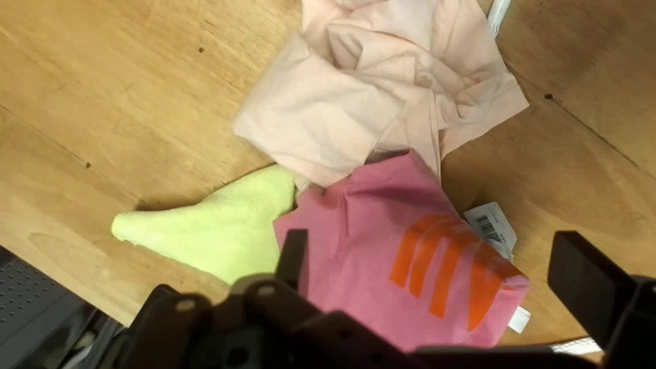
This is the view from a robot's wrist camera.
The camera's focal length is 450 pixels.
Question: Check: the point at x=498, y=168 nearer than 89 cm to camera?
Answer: yes

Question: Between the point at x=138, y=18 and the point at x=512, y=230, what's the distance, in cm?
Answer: About 37.5 cm, straight-line.

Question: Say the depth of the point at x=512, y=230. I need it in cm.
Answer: 39.0 cm.

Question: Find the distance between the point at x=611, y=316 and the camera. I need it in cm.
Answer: 12.2 cm, roughly.

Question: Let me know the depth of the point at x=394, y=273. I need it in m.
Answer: The camera is 0.319 m from the point at x=394, y=273.

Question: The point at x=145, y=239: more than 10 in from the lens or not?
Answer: yes

